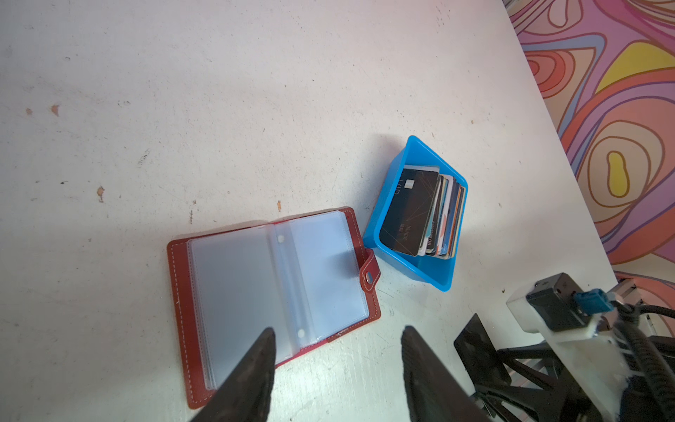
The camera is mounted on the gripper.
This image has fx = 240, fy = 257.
Q1. Report the point-to-point distance between the small blue tray located at [376, 226] and the red-brown card holder located at [321, 270]. In millimetres, please.
A1. 61 mm

Q2. Guess how far the spot at [575, 347] is from the lens. In millimetres, please.
A2. 181 mm

Q3. I want to know how far the small blue tray located at [376, 226] is from the camera. In millimetres, please.
A3. 209 mm

